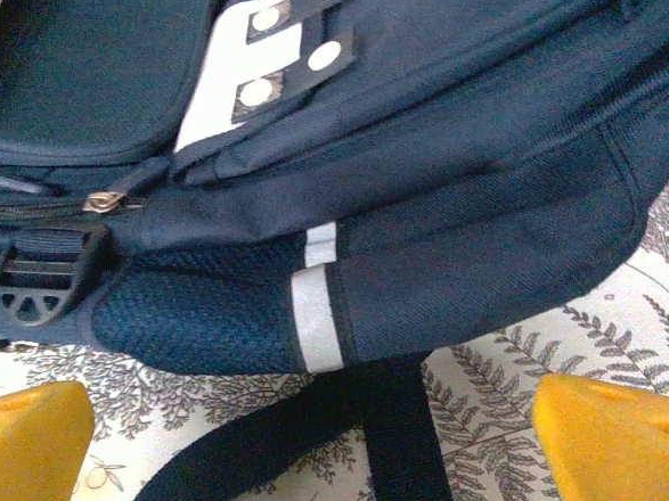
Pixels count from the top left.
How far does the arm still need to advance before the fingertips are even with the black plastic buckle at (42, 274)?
Approx. 5.8 centimetres
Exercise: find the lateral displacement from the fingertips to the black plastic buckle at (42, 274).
8.9 centimetres to the left
